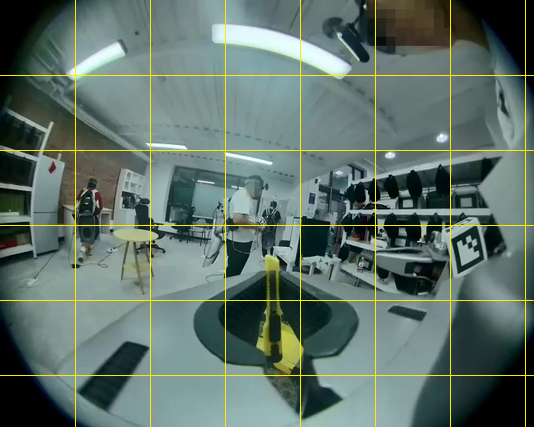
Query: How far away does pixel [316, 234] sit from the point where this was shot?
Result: About 1.5 m.
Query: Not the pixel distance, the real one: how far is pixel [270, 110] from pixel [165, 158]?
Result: 4.3 m or so.
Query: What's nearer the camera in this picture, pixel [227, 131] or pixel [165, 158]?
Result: Pixel [227, 131] is nearer the lens.
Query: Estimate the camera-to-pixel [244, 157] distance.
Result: The camera is 2.9 m from pixel [244, 157].
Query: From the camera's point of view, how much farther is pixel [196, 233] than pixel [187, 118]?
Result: Pixel [196, 233] is farther by 2.0 m.
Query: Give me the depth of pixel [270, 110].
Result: The depth is 1.8 m.
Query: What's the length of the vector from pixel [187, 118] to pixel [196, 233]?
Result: That's roughly 3.5 m.
